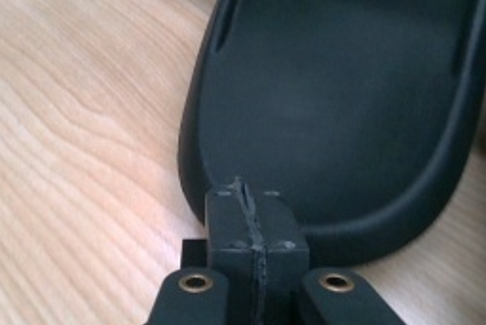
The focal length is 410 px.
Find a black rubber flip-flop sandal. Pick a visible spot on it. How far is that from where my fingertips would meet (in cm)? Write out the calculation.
Where the fingertips would meet: pixel (240, 219), depth ≈ 11.2 cm
Black rubber flip-flop sandal: pixel (340, 67), depth ≈ 15.4 cm
Ahead = object depth - fingertip depth = 15.4 - 11.2 = 4.2 cm
Right of the fingertips ≈ 4.1 cm
Down from the fingertips ≈ -5.4 cm
Straight-line distance = sqrt(ahead^2 + right^2 + down^2) = sqrt(4.2^2 + 4.1^2 + (-5.4)^2) = 8.0 cm
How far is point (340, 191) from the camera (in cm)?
11.7
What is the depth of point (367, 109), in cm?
13.8
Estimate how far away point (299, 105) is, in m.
0.145
